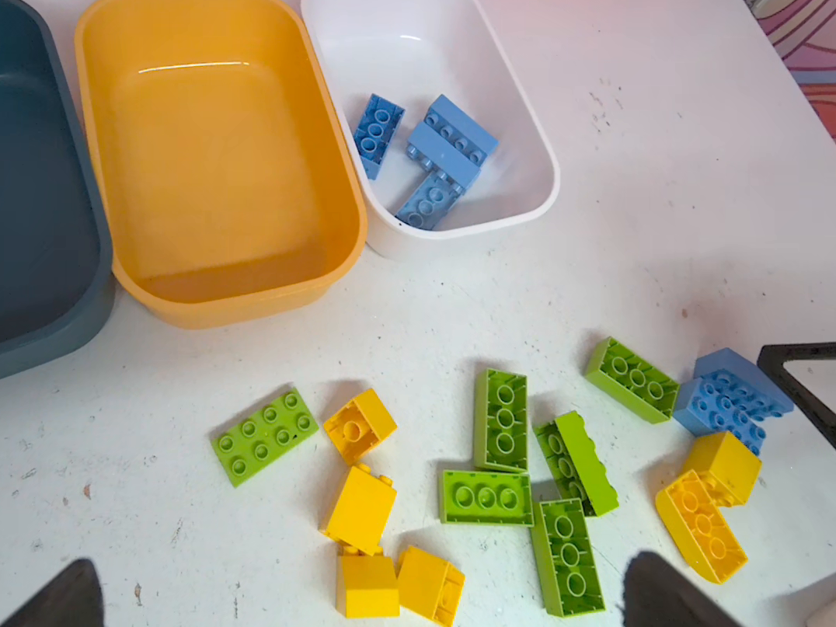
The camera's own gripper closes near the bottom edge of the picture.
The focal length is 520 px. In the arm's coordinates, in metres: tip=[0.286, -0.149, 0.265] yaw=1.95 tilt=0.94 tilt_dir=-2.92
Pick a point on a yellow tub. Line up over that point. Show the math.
Yellow tub: at (224, 172)
Going straight down, the gripper lands at: (258, 578)
Error right in the picture ≈ -0.049 m
Error up in the picture ≈ 0.267 m
Picture right, in the arm's axes = (cos(yaw), sin(yaw)) = (cos(1.95), sin(1.95)) = (-0.370, 0.929)
Picture up, in the arm's axes = (-sin(yaw), cos(yaw)) = (-0.929, -0.370)
Move = error right · picture right + error up · picture up = -0.049 · (-0.370, 0.929) + 0.267 · (-0.929, -0.370) = (-0.230, -0.144) m
Target = tip + move = (0.286, -0.149) + (-0.230, -0.144) = (0.056, -0.293) m
Length of the move = √((-0.230)² + (-0.144)²) = 0.271 m
Lined up already (within 0.02 m)? 0.271 ≥ 0.02, so no
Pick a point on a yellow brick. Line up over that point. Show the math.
Yellow brick: at (360, 428)
Going straight down, the gripper lands at: (258, 578)
Error right in the picture ≈ 0.059 m
Error up in the picture ≈ 0.083 m
Picture right, in the arm's axes = (cos(yaw), sin(yaw)) = (cos(1.95), sin(1.95)) = (-0.370, 0.929)
Picture up, in the arm's axes = (-sin(yaw), cos(yaw)) = (-0.929, -0.370)
Move = error right · picture right + error up · picture up = 0.059 · (-0.370, 0.929) + 0.083 · (-0.929, -0.370) = (-0.099, 0.024) m
Target = tip + move = (0.286, -0.149) + (-0.099, 0.024) = (0.187, -0.125) m
Length of the move = √((-0.099)² + 0.024²) = 0.102 m
Lined up already (within 0.02 m)? 0.102 ≥ 0.02, so no
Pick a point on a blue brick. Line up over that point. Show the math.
Blue brick: at (706, 412)
Going straight down, the gripper lands at: (258, 578)
Error right in the picture ≈ 0.329 m
Error up in the picture ≈ 0.105 m
Picture right, in the arm's axes = (cos(yaw), sin(yaw)) = (cos(1.95), sin(1.95)) = (-0.370, 0.929)
Picture up, in the arm's axes = (-sin(yaw), cos(yaw)) = (-0.929, -0.370)
Move = error right · picture right + error up · picture up = 0.329 · (-0.370, 0.929) + 0.105 · (-0.929, -0.370) = (-0.219, 0.267) m
Target = tip + move = (0.286, -0.149) + (-0.219, 0.267) = (0.067, 0.118) m
Length of the move = √((-0.219)² + 0.267²) = 0.345 m
Lined up already (within 0.02 m)? 0.345 ≥ 0.02, so no
